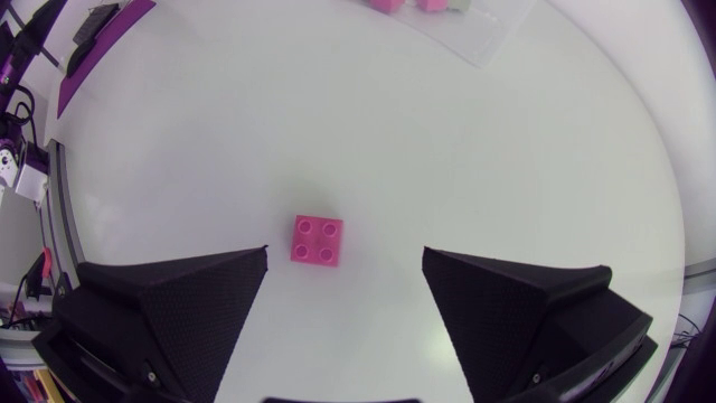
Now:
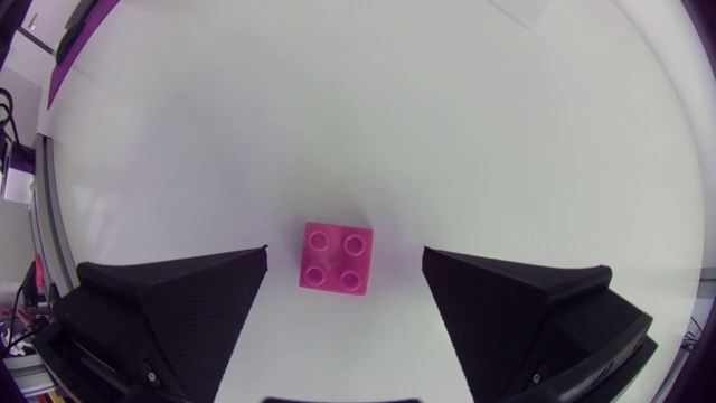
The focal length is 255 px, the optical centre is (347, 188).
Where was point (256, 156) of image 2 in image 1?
[261, 171]
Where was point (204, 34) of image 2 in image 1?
[218, 72]
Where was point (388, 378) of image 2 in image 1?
[359, 345]
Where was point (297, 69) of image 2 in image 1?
[292, 108]
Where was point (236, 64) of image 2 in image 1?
[246, 101]
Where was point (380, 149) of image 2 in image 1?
[350, 167]
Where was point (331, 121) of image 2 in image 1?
[316, 147]
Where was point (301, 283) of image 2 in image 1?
[291, 258]
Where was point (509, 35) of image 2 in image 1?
[460, 75]
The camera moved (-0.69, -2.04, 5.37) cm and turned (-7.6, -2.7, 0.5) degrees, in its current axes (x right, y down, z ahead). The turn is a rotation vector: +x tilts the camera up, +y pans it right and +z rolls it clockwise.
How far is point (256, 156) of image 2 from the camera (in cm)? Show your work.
Same point in image 1: (261, 171)
Lens distortion: small
With the camera's turn undone = (261, 171) rotated by (7.6, 2.7, -0.5) degrees = (273, 138)
Shift in y = 138 - 156 = -18 px
Pixels from centre = 138 - 188 = -50 px
Depth = (focal length * move down - pixels from centre * move ahead) / shift = (255 * (-2.04) - (-50) * 5.37) / (-18) = (-520.2 - (-268.5)) / (-18) = -251.7 / (-18) = 14.0 cm
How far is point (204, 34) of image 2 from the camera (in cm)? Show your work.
Same point in image 1: (218, 72)
Lens distortion: too large to triangulate
Depth by eye ≈ 16.7 cm
